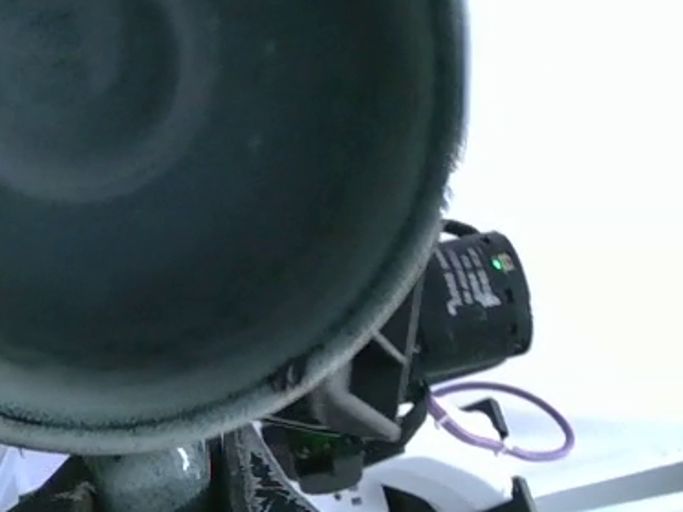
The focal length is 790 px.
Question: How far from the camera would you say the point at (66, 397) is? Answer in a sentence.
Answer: The distance between the lens and the point at (66, 397) is 98 millimeters.

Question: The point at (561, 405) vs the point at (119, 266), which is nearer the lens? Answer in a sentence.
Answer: Of the two, the point at (561, 405) and the point at (119, 266), the one nearest the camera is the point at (119, 266).

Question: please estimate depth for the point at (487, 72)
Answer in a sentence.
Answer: Seen from the camera, the point at (487, 72) lies at a depth of 854 millimeters.

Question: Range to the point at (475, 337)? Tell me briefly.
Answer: The depth at the point at (475, 337) is 338 millimeters.

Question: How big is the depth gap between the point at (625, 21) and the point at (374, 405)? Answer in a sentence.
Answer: Behind the point at (374, 405), at a greater camera distance, sits the point at (625, 21), by 656 millimeters.

